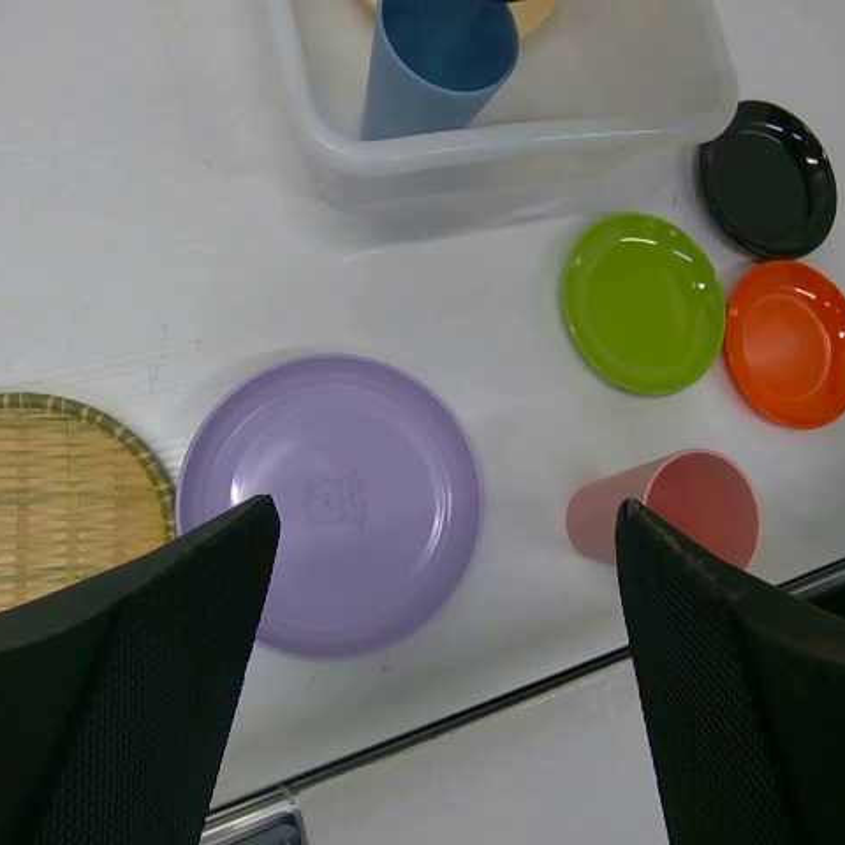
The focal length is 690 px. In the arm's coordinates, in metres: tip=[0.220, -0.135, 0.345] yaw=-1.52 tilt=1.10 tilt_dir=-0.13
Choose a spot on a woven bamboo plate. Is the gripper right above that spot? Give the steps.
Woven bamboo plate: pixel (34, 493)
Going straight down, the gripper lands at: (295, 539)
Offset right in the picture ~ -0.155 m
Offset up in the picture ~ 0.024 m
Picture right, in the arm's axes = (cos(yaw), sin(yaw)) = (cos(-1.52), sin(-1.52)) = (0.051, -0.999)
Picture up, in the arm's axes = (-sin(yaw), cos(yaw)) = (0.999, 0.051)
Move = offset right * picture right + offset up * picture up = -0.155 * (0.051, -0.999) + 0.024 * (0.999, 0.051) = (0.016, 0.156) m
Target = tip + move = (0.220, -0.135) + (0.016, 0.156) = (0.236, 0.021) m
Distance to move = sqrt(0.016**2 + 0.156**2) = 0.157 m
Lined up (within 0.02 m)? 0.157 >= 0.02, so no
